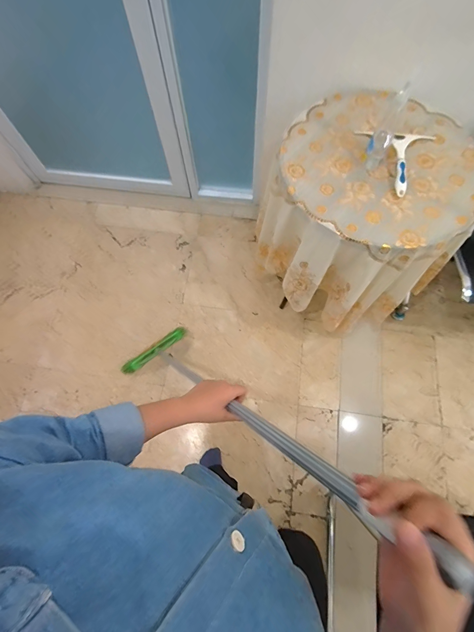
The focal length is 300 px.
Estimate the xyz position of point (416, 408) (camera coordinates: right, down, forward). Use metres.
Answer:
(0.767, 0.396, 1.290)

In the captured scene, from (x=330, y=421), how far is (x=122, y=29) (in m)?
1.869

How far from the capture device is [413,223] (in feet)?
2.584

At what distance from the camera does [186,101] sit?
1314mm

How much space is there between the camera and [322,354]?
1.372m

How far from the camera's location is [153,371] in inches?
54.17

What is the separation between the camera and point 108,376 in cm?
137.8

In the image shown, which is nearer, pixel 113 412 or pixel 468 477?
pixel 113 412

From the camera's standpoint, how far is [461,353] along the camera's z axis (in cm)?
137.3

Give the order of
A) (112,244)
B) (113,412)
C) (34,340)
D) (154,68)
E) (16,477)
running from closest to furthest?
1. (16,477)
2. (113,412)
3. (154,68)
4. (34,340)
5. (112,244)

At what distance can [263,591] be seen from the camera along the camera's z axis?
0.754 feet

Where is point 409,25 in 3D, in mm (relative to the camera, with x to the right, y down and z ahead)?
(496, -832, 868)

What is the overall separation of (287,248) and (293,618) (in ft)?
3.307

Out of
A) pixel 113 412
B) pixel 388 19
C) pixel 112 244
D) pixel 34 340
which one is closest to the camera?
pixel 113 412

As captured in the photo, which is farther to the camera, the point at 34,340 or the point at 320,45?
the point at 34,340

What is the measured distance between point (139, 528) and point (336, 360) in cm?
124.8

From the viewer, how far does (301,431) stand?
4.103 ft

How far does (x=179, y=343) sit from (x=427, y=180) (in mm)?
1101

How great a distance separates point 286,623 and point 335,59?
1.268m

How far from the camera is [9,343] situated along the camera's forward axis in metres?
1.443

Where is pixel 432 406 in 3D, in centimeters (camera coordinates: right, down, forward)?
(83.7, 38.8, 129.3)

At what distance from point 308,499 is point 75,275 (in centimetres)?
150.9

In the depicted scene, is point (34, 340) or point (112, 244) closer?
point (34, 340)
